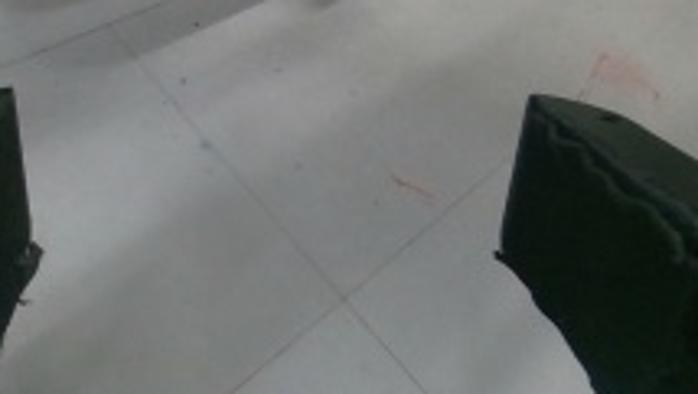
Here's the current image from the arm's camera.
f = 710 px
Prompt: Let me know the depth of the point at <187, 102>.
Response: ~177 millimeters

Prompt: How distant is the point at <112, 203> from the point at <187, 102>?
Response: ~37 millimeters

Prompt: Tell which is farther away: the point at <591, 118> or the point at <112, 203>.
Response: the point at <112, 203>

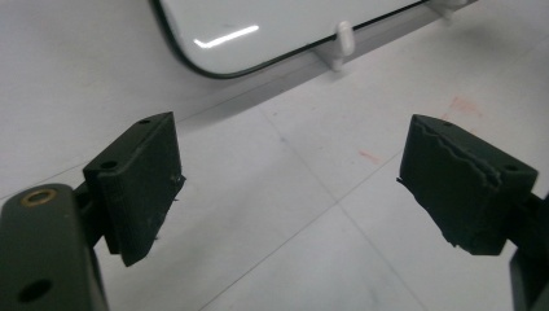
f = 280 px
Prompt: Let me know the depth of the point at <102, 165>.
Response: ~68 millimeters

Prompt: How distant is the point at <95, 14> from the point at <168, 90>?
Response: ~86 millimeters

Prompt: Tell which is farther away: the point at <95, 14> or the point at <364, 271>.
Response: the point at <95, 14>

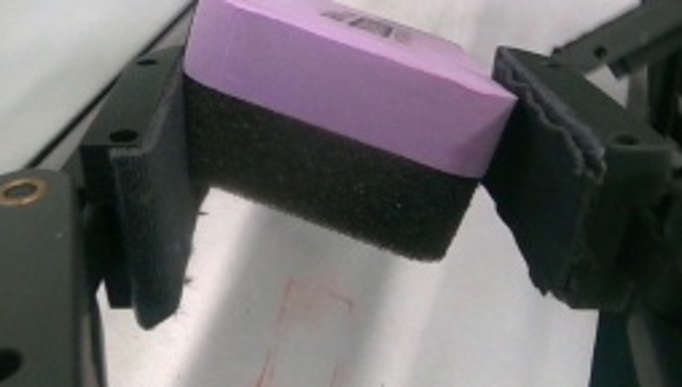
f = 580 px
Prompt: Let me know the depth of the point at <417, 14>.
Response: ~290 millimeters

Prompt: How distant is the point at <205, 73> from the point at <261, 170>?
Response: ~20 millimeters

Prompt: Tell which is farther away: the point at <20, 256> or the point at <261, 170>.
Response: the point at <261, 170>

